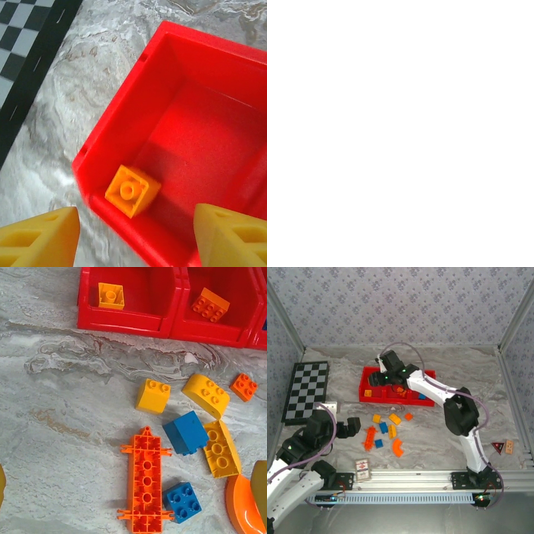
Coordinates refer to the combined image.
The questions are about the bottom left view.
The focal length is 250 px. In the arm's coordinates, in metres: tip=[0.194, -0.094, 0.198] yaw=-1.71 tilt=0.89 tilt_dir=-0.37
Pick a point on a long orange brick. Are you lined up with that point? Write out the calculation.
Long orange brick: at (145, 480)
Where the gripper would land if it went straight down: (78, 486)
Error right in the picture: about 0.070 m
Error up in the picture: about 0.006 m
Picture right, in the arm's axes = (cos(yaw), sin(yaw)) = (cos(-1.71), sin(-1.71)) = (-0.139, -0.990)
Picture up, in the arm's axes = (-sin(yaw), cos(yaw)) = (0.990, -0.139)
Move = error right * picture right + error up * picture up = 0.070 * (-0.139, -0.990) + 0.006 * (0.990, -0.139) = (-0.004, -0.070) m
New position = tip + move = (0.194, -0.094) + (-0.004, -0.070) = (0.190, -0.164) m
Length of the move = sqrt((-0.004)^2 + (-0.070)^2) = 0.070 m
Lined up (within 0.02 m)? 0.070 >= 0.02, so no
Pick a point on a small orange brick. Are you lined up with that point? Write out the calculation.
Small orange brick: at (243, 386)
Where the gripper would land if it went straight down: (78, 486)
Error right in the picture: about 0.223 m
Error up in the picture: about 0.132 m
Picture right, in the arm's axes = (cos(yaw), sin(yaw)) = (cos(-1.71), sin(-1.71)) = (-0.139, -0.990)
Picture up, in the arm's axes = (-sin(yaw), cos(yaw)) = (0.990, -0.139)
Move = error right * picture right + error up * picture up = 0.223 * (-0.139, -0.990) + 0.132 * (0.990, -0.139) = (0.100, -0.239) m
New position = tip + move = (0.194, -0.094) + (0.100, -0.239) = (0.294, -0.333) m
Length of the move = sqrt(0.100^2 + (-0.239)^2) = 0.259 m
Lined up (within 0.02 m)? 0.259 >= 0.02, so no
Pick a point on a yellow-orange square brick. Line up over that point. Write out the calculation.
Yellow-orange square brick: at (111, 295)
Where the gripper would land if it went straight down: (78, 486)
Error right in the picture: about 0.019 m
Error up in the picture: about 0.224 m
Picture right, in the arm's axes = (cos(yaw), sin(yaw)) = (cos(-1.71), sin(-1.71)) = (-0.139, -0.990)
Picture up, in the arm's axes = (-sin(yaw), cos(yaw)) = (0.990, -0.139)
Move = error right * picture right + error up * picture up = 0.019 * (-0.139, -0.990) + 0.224 * (0.990, -0.139) = (0.219, -0.050) m
New position = tip + move = (0.194, -0.094) + (0.219, -0.050) = (0.413, -0.144) m
Length of the move = sqrt(0.219^2 + (-0.050)^2) = 0.225 m
Lined up to begin with (within 0.02 m)? 0.225 >= 0.02, so no
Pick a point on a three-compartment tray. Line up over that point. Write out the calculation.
Three-compartment tray: at (126, 326)
Where the gripper would land if it went straight down: (78, 486)
Error right in the picture: about 0.043 m
Error up in the picture: about 0.187 m
Picture right, in the arm's axes = (cos(yaw), sin(yaw)) = (cos(-1.71), sin(-1.71)) = (-0.139, -0.990)
Picture up, in the arm's axes = (-sin(yaw), cos(yaw)) = (0.990, -0.139)
Move = error right * picture right + error up * picture up = 0.043 * (-0.139, -0.990) + 0.187 * (0.990, -0.139) = (0.179, -0.069) m
New position = tip + move = (0.194, -0.094) + (0.179, -0.069) = (0.373, -0.163) m
Length of the move = sqrt(0.179^2 + (-0.069)^2) = 0.192 m
Lined up to begin with (within 0.02 m)? 0.192 >= 0.02, so no
